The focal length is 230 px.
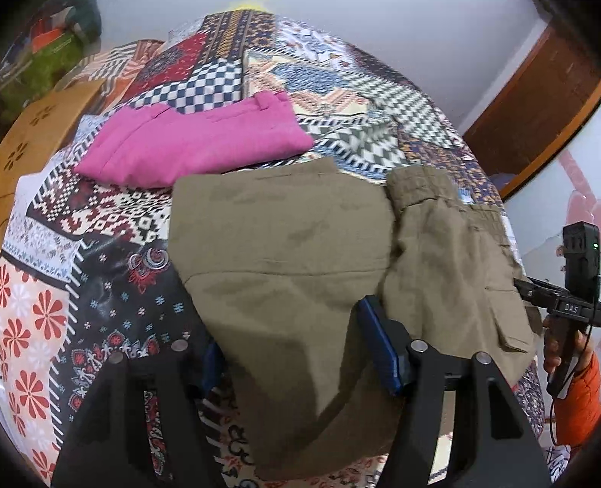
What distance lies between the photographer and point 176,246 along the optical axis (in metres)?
0.11

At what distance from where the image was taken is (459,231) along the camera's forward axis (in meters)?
0.13

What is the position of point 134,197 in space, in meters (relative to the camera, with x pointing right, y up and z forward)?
(-0.165, 0.045, 0.187)

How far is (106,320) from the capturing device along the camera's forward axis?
123mm

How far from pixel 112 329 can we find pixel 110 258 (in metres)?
0.05

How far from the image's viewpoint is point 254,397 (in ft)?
0.29

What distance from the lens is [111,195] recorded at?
0.570 ft

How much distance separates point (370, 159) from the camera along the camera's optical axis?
23.9cm

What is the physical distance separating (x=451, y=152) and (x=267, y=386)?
503mm

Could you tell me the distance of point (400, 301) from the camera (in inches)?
4.38

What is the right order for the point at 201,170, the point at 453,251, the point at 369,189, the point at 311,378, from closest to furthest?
the point at 311,378 → the point at 453,251 → the point at 369,189 → the point at 201,170

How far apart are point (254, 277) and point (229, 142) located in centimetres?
16.0

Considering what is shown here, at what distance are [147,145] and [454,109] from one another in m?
2.38

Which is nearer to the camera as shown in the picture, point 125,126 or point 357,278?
point 357,278

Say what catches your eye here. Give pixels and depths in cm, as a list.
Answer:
- patchwork-covered bed [110, 224]: 14.5 cm

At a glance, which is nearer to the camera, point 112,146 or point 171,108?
point 112,146

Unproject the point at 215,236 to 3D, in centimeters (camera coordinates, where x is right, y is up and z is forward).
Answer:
(-4.3, 0.4, 11.5)

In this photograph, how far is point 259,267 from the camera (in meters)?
0.11
